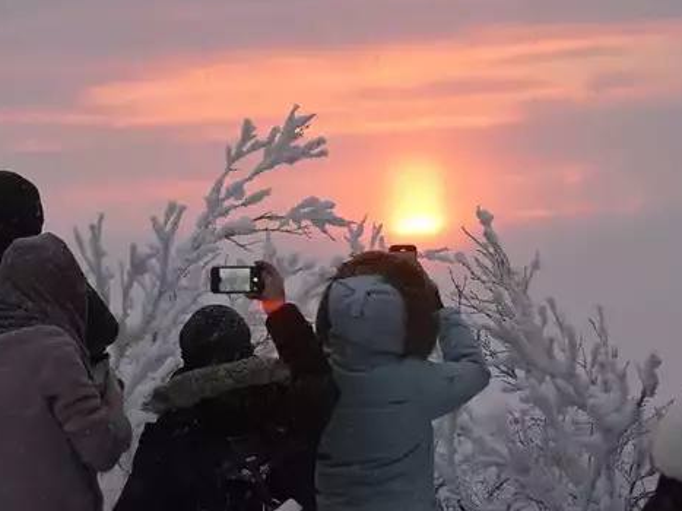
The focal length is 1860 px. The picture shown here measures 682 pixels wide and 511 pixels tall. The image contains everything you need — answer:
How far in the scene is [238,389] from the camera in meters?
5.22

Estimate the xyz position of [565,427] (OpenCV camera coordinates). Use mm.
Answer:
(1164, 888, 9618)

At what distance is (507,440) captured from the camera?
9856 mm

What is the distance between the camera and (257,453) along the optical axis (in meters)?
5.28

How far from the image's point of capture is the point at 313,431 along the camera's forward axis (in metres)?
5.39

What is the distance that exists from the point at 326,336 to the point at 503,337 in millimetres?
3907

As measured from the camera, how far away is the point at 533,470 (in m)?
9.64

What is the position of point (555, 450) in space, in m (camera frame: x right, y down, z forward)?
(1.11, 1.01, 9.59)

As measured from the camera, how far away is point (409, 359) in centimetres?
579

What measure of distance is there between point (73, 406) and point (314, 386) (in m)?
0.71

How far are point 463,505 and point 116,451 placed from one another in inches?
202

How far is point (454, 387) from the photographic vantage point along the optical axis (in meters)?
5.79

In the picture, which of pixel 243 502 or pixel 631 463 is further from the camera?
pixel 631 463

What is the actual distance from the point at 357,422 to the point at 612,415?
3.85m

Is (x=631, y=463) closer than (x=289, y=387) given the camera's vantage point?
No

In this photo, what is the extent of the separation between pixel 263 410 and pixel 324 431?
21.8 inches

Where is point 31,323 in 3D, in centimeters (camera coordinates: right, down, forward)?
(-87, 19, 526)

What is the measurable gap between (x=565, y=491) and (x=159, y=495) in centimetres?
477

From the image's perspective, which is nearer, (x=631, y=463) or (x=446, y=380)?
(x=446, y=380)

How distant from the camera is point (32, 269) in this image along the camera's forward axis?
17.1 ft

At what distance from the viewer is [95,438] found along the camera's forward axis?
5.21 m
